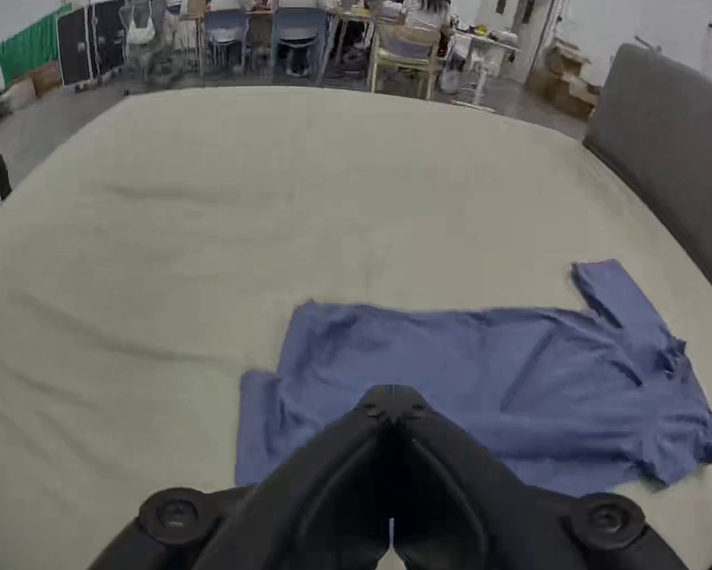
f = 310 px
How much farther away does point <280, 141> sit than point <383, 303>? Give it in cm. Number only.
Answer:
28.3
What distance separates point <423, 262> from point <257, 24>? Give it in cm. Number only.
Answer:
339.6
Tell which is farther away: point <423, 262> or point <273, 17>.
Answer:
point <273, 17>
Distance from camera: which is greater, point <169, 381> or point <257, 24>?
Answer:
point <257, 24>
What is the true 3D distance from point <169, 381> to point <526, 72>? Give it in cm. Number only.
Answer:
713.2
